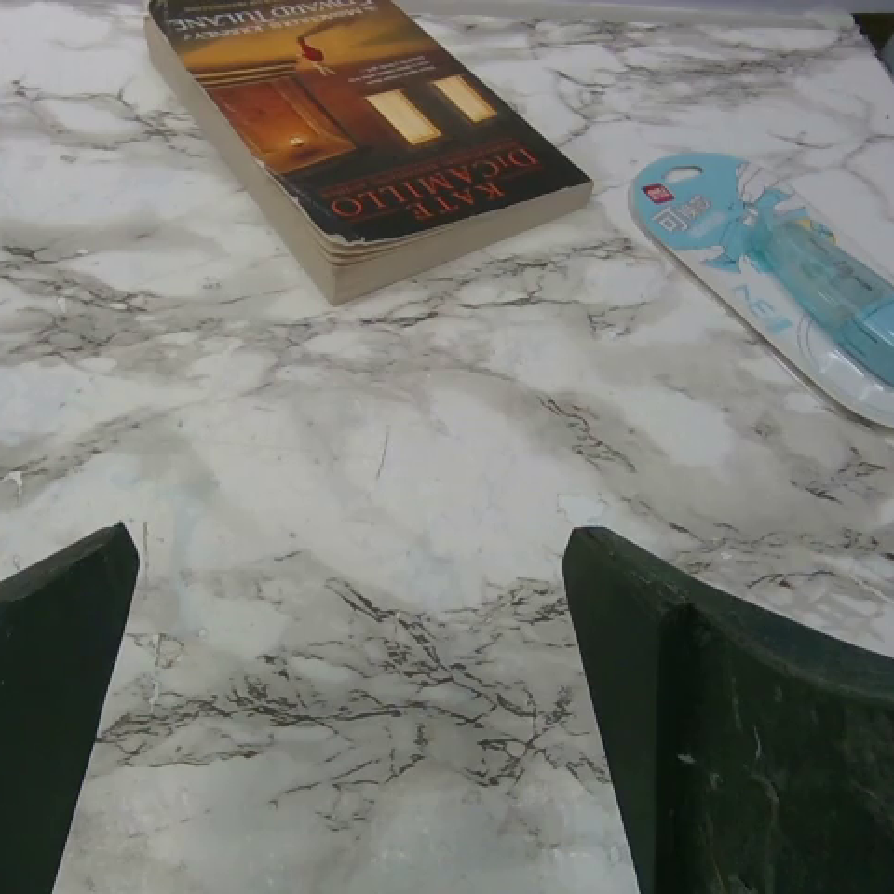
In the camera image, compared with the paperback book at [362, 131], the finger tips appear lower.
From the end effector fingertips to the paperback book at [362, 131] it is 0.23 m.
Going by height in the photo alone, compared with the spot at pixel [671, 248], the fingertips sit lower.
